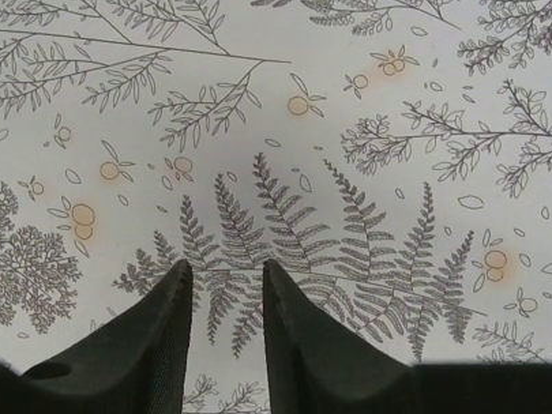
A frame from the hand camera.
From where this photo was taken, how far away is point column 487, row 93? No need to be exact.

The camera is 226 millimeters from point column 487, row 93.

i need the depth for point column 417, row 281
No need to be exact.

About 237 millimeters.

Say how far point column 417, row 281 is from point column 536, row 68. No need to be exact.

~99 millimeters

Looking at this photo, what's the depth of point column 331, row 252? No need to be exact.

Around 237 millimeters.

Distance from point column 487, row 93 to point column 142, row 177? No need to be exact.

150 millimeters or so.

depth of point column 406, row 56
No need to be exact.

The camera is 225 millimeters from point column 406, row 56.

